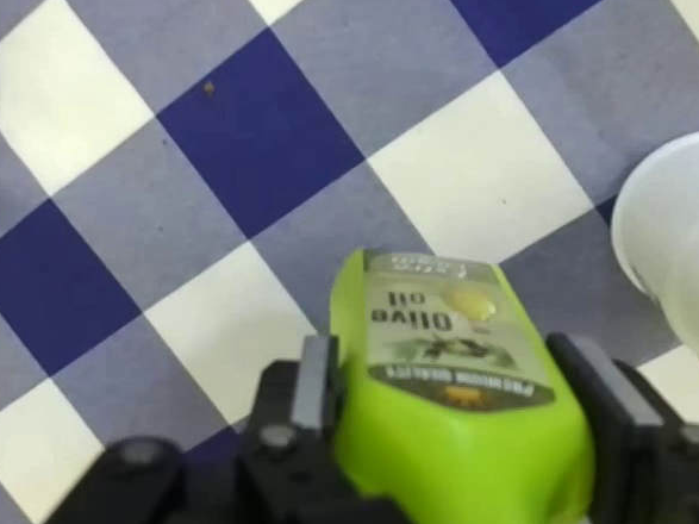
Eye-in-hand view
> For the bottle @ (x=462, y=447) and the point at (x=301, y=329), which is farther from the camera?
point at (x=301, y=329)
> Checking: how far is the point at (x=667, y=194) from my camera right now? (Unit: mm) Digits only.
203
> Farther one, the point at (x=206, y=148) or the point at (x=295, y=381)?
point at (x=206, y=148)
> Tell me the distance from the viewpoint to the point at (x=401, y=270). (Unit: mm) Digits only.
193
> If you measured straight from the point at (x=381, y=137) to the bottle @ (x=462, y=447) with a ruler, what would you get? (Unit: mm) Digits only.
120
> What's the z-distance of the point at (x=26, y=73) from the camera? (Unit: mm) Digits only.
247
> Find out if the point at (x=381, y=137) is farther than 500mm from the camera
Answer yes or no.
no
> dist the point at (x=26, y=73) to the point at (x=667, y=194)? (Unit: mm) Digits only.
174
